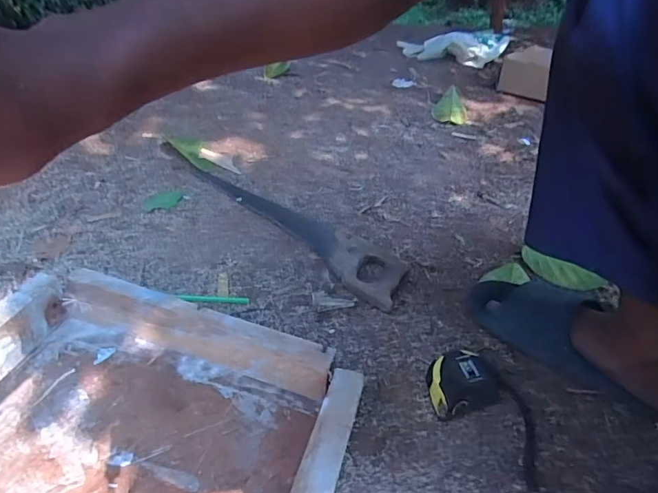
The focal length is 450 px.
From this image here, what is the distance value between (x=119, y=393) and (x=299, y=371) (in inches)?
7.72

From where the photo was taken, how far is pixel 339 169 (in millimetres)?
980

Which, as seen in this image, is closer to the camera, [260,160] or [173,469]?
[173,469]

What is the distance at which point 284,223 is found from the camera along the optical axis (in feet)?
2.598

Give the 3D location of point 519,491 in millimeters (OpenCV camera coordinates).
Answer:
(184, 238, 442)

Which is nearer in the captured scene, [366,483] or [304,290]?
[366,483]

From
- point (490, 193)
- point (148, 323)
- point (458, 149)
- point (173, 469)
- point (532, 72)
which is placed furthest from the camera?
point (532, 72)

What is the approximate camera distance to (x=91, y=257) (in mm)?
679

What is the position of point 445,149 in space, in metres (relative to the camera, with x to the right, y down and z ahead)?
(0.277, -0.234, 1.100)

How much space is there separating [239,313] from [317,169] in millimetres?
452

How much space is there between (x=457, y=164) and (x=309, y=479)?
821 mm

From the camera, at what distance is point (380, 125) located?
120.3 centimetres

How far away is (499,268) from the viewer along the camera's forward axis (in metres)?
0.723

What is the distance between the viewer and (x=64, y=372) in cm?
48.8

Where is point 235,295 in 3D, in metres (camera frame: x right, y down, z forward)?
(-0.133, 0.070, 0.634)

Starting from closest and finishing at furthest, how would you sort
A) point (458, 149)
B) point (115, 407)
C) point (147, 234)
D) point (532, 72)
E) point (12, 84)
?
point (12, 84) < point (115, 407) < point (147, 234) < point (458, 149) < point (532, 72)

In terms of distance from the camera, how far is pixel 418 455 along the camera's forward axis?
46.0cm

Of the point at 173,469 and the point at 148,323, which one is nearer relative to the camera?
the point at 173,469

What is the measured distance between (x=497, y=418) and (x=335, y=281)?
10.90 inches

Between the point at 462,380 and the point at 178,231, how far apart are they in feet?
1.655

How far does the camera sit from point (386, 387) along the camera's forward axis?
0.522m

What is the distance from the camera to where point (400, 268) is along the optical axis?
68.7 cm

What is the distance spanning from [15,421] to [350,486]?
0.345 m
